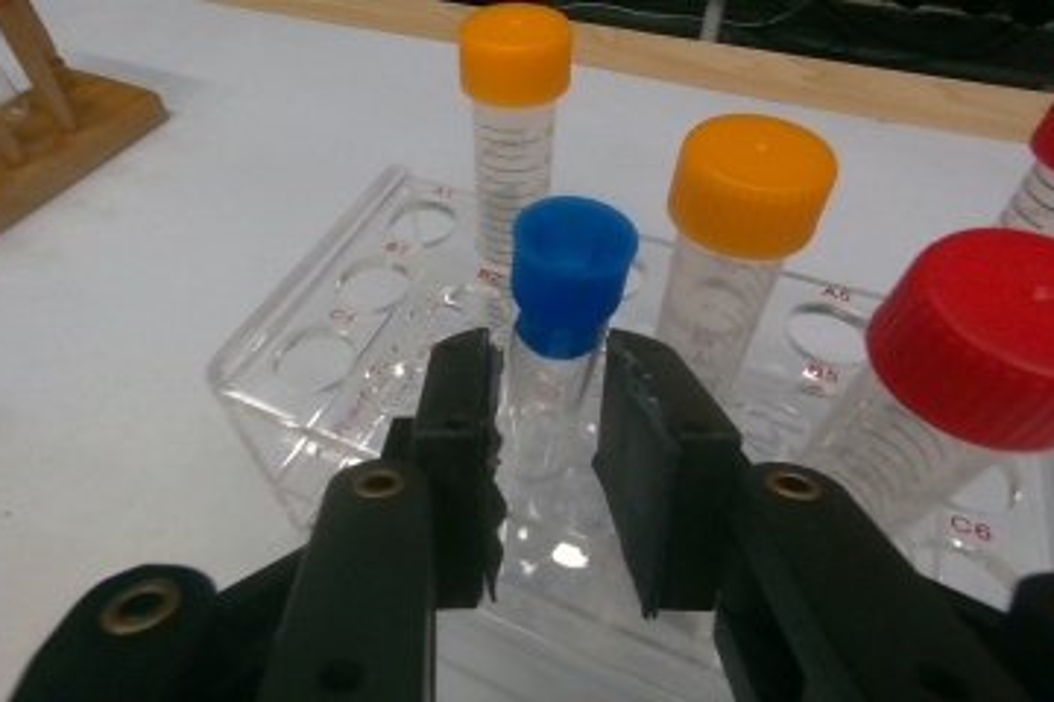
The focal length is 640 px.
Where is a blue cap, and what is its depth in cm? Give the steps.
Position in the image: (575, 238)
Endpoints: (575, 197), (575, 355)
Apparent size = 355 − 197 = 158 px
Real size ≈ 1.8 cm
Depth = focal length × real size ÷ apparent size = 640 × 1.8 ÷ 158 = 7.3 cm
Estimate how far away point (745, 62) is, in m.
0.384
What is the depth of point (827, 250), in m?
0.248
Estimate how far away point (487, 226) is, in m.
0.143
